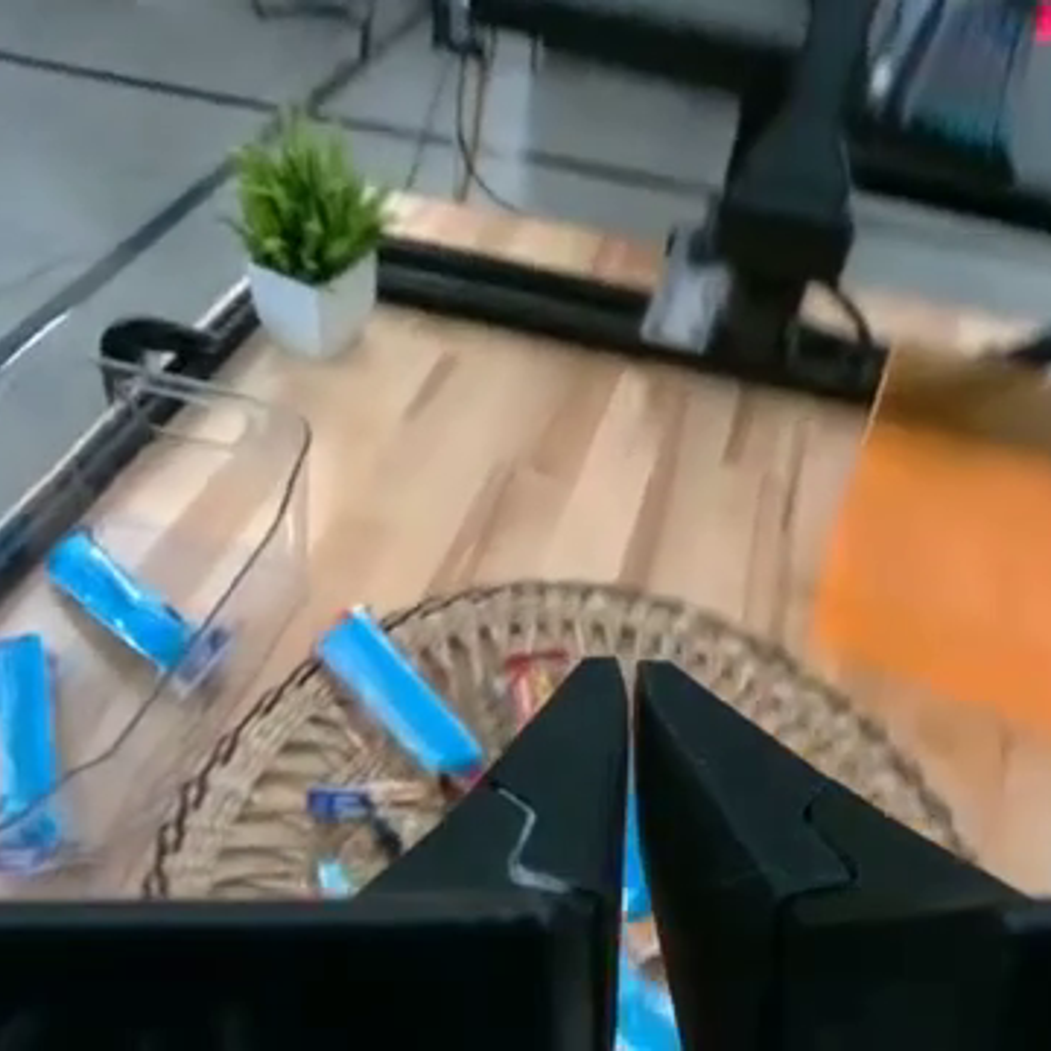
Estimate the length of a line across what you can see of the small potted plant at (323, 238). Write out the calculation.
True size ≈ 9.4 cm
Edges: (237, 233), (376, 242)
Size in the image = √((376 - 237)² + (242 - 233)²) = 139 px
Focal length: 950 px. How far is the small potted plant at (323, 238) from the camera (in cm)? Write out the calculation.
Distance from the camera = focal length × true size / size in the image = 950 × 9.4 / 139 = 64.2 cm
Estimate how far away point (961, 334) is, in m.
0.771
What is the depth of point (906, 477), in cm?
64.3
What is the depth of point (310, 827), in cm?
42.8
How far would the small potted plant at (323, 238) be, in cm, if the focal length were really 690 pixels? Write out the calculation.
Distance from the camera = focal length × true size / size in the image = 690 × 9.4 / 139 = 46.7 cm
